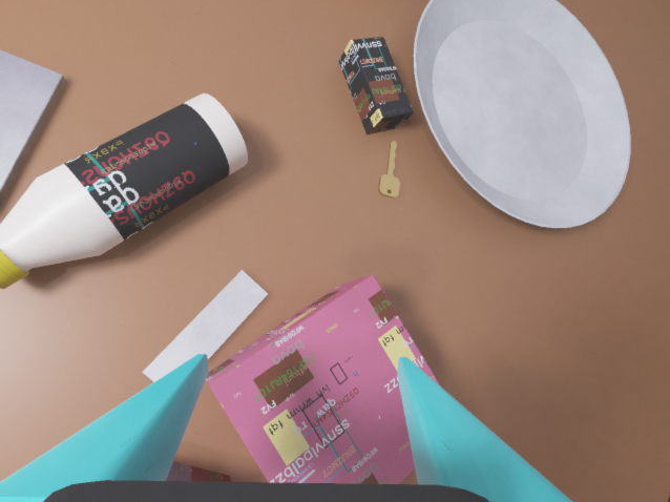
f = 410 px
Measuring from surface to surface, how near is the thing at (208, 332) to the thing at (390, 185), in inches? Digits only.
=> 5
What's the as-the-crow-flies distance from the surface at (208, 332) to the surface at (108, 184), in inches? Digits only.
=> 4
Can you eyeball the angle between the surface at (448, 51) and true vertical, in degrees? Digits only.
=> 90
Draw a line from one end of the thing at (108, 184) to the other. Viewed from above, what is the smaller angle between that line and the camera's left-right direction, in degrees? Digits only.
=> 40
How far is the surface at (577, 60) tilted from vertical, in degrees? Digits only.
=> 55
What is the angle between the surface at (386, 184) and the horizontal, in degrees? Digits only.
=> 1
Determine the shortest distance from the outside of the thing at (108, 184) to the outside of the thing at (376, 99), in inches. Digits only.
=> 4
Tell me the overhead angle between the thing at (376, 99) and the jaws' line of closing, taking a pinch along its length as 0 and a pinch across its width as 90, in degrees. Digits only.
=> 67
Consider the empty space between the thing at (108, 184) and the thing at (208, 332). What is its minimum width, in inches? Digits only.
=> 2
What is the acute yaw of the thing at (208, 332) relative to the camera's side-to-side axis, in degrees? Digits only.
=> 49
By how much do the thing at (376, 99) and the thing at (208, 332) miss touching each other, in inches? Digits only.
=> 6
